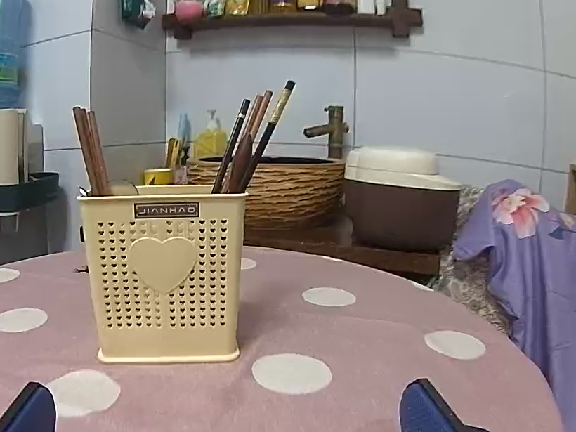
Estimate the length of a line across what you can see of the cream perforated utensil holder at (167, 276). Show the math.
Actual size ≈ 13.1 cm
Edges: (89, 274), (239, 274)
Apparent size = 239 - 89 = 150 px
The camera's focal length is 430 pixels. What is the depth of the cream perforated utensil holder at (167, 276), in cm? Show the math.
Distance from the camera = focal length × actual size / apparent size = 430 × 13.1 / 150 = 37.6 cm
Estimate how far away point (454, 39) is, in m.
0.997
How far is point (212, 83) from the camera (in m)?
1.260
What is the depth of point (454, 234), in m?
0.755
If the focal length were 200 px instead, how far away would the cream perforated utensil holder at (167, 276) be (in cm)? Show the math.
Distance from the camera = focal length × actual size / apparent size = 200 × 13.1 / 150 = 17.5 cm
